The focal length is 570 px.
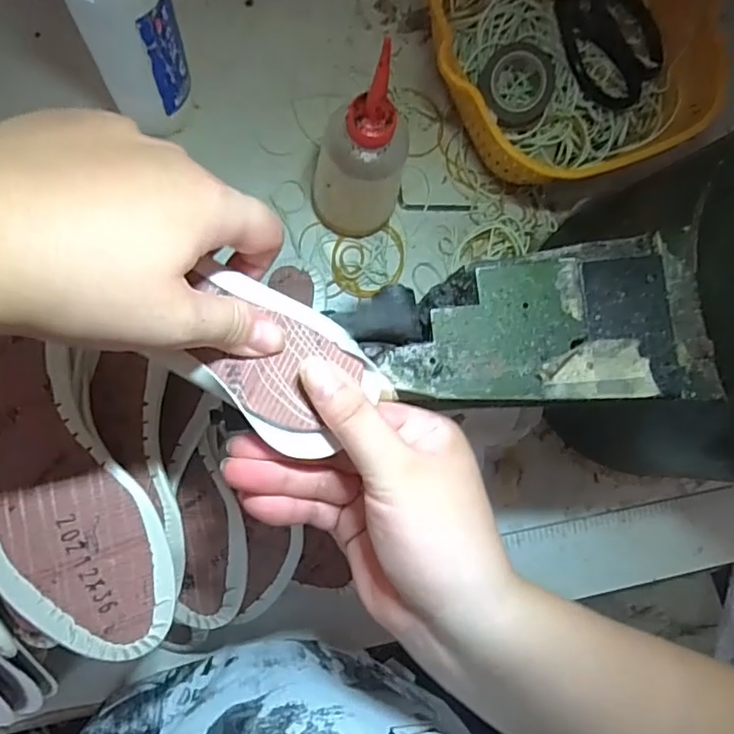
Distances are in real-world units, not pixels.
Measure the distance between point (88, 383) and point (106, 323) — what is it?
0.572ft

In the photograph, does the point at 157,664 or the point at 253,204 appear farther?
the point at 157,664

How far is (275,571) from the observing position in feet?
1.258

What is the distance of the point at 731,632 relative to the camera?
1.241 metres

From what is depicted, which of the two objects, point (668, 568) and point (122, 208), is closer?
point (122, 208)

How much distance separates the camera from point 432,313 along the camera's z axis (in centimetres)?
27.3

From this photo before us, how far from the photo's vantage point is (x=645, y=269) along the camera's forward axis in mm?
290

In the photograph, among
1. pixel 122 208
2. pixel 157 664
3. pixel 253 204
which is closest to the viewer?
pixel 122 208

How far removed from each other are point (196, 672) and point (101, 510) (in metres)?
0.153

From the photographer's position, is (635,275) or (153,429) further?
(153,429)

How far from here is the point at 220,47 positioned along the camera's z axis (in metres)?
0.453

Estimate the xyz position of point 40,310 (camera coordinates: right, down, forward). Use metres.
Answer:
(-0.094, -0.016, 0.164)

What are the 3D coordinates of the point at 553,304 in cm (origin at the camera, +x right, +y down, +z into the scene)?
(9.1, -3.0, 28.2)

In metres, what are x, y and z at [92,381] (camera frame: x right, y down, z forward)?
(-0.161, 0.009, 0.333)

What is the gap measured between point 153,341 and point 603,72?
0.402 meters

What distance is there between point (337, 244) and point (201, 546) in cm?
24.5

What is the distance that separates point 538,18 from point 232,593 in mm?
456

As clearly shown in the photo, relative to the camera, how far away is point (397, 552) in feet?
0.728

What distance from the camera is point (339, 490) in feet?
0.853

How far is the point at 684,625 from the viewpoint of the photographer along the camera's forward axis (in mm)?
1238

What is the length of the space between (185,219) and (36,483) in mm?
167

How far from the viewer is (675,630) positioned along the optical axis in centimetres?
125.3

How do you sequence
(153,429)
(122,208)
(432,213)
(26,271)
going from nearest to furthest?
1. (26,271)
2. (122,208)
3. (153,429)
4. (432,213)
